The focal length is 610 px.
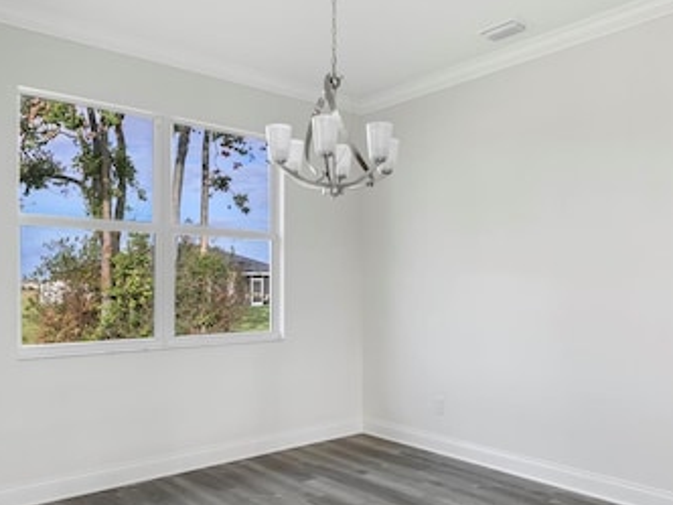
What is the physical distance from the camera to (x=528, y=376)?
12.8 feet

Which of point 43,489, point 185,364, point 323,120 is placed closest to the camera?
point 323,120

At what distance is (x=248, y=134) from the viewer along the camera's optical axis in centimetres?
458

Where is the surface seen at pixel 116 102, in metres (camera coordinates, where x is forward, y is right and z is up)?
(3.91, -1.38, 0.93)

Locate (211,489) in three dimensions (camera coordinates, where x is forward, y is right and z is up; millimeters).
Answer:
(3659, -761, -1456)

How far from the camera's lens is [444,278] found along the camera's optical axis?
446cm

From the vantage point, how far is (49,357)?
354 cm

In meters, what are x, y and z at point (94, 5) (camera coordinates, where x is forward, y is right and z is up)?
(3.48, -1.34, 1.36)

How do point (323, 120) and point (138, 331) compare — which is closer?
point (323, 120)

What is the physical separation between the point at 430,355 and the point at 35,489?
8.96 feet

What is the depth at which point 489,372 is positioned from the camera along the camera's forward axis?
4.12 meters

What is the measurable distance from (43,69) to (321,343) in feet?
8.79

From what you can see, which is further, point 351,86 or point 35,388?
point 351,86

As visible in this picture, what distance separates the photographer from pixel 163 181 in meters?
4.11

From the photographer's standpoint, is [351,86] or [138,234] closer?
[138,234]

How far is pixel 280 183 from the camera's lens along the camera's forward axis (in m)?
4.73

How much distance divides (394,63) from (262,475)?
2957 mm

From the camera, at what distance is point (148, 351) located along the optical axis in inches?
155

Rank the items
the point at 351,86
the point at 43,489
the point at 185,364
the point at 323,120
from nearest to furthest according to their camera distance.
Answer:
the point at 323,120 < the point at 43,489 < the point at 185,364 < the point at 351,86

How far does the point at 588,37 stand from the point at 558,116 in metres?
0.47

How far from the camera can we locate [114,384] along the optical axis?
378 centimetres

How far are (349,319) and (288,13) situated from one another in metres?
2.46

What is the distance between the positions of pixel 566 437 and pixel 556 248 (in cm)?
117
